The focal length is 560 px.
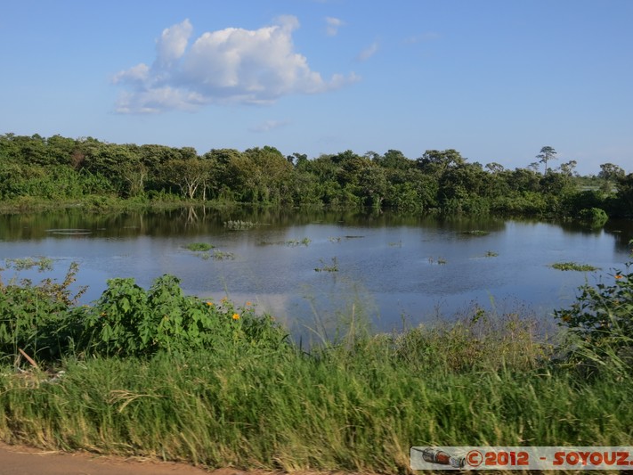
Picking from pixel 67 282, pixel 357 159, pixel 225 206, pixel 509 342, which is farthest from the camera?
pixel 357 159

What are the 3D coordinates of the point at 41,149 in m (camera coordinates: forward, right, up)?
(46.46, -22.72, 7.29)

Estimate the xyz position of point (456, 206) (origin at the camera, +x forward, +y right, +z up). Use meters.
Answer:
(45.48, 11.47, 2.56)

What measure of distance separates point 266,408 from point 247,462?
299mm

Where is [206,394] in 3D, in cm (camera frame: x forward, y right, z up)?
(287, -56, -80)

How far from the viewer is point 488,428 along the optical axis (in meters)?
2.39

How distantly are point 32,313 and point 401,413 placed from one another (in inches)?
161

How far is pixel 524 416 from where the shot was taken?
2473mm

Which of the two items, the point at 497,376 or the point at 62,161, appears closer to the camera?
the point at 497,376

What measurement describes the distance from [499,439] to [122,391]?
184 centimetres

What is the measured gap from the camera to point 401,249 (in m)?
22.7

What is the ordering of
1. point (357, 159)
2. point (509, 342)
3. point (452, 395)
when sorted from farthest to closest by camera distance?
1. point (357, 159)
2. point (509, 342)
3. point (452, 395)

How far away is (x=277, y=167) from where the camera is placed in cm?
4845

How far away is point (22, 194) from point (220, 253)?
2662 cm

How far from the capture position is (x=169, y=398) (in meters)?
2.82

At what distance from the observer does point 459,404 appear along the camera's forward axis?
2522mm

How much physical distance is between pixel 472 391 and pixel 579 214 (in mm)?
42988

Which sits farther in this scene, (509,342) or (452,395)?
(509,342)

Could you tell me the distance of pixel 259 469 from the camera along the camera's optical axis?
238 centimetres

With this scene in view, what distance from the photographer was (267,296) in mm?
13399

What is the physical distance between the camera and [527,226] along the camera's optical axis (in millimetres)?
34077

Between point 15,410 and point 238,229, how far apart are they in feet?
89.5

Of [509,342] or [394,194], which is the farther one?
[394,194]
